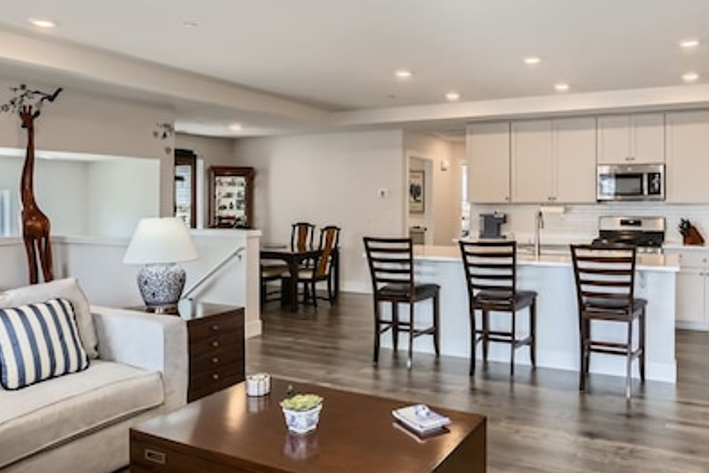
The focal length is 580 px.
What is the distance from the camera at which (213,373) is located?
12.6 ft

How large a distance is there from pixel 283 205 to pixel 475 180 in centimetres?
339

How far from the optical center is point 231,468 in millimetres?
2165

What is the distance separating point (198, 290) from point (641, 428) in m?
4.49

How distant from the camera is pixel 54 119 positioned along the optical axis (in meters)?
5.45

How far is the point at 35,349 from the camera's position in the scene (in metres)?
3.04

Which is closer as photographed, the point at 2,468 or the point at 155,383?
the point at 2,468

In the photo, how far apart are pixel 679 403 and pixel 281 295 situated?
16.9 feet

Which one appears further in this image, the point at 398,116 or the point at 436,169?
the point at 436,169

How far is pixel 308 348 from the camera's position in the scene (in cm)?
544

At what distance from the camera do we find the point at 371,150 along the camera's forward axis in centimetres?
836

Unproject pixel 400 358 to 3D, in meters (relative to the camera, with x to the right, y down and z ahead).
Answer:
(0.41, 1.04, 5.04)

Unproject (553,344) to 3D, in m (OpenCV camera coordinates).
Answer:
(1.63, 0.88, 4.63)

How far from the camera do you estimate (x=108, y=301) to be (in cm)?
609

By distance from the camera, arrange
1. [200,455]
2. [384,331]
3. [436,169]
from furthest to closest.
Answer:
[436,169]
[384,331]
[200,455]

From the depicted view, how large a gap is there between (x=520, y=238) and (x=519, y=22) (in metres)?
3.84

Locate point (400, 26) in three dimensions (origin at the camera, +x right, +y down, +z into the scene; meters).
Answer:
(0.31, -1.41, 3.78)

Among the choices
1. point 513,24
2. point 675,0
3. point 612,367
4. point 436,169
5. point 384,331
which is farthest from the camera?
point 436,169

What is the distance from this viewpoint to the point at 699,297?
18.4 ft

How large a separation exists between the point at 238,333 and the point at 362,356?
140 centimetres

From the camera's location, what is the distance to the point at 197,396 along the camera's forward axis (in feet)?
12.3

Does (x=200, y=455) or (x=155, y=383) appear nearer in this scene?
(x=200, y=455)

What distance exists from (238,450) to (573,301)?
3.17m
